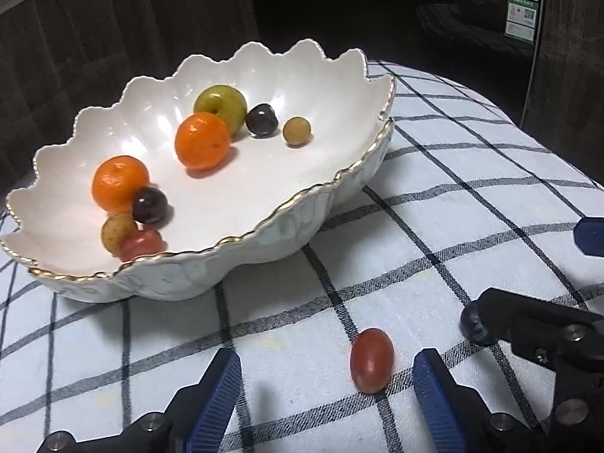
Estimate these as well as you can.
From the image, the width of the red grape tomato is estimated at 0.019 m.
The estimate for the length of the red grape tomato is 0.029 m.
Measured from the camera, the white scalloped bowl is 0.126 m away.
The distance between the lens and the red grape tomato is 0.138 m.
